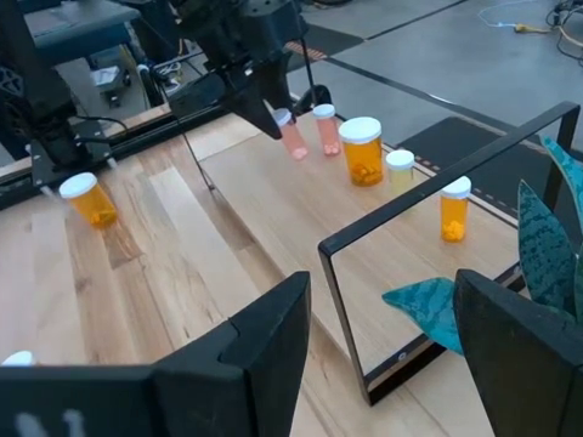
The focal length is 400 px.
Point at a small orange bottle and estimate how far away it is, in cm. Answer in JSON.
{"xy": [81, 189], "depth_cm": 50.8}
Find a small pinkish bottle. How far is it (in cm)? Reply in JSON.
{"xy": [292, 140], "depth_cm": 47.9}
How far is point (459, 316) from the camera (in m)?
0.10
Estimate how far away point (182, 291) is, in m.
0.43
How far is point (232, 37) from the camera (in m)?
0.38
